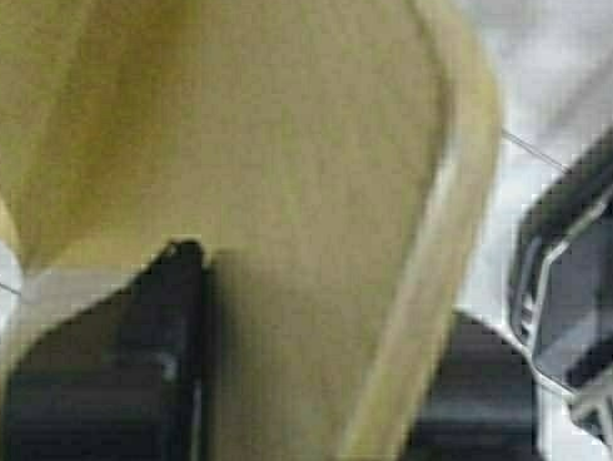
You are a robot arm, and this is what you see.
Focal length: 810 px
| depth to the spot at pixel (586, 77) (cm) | 85.6 |
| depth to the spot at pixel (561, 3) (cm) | 81.5 |
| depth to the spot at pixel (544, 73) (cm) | 85.7 |
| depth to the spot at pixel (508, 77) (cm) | 86.4 |
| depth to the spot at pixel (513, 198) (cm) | 94.8 |
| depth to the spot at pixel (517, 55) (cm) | 84.8 |
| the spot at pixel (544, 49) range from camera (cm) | 84.3 |
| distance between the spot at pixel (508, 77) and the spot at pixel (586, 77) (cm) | 8.1 |
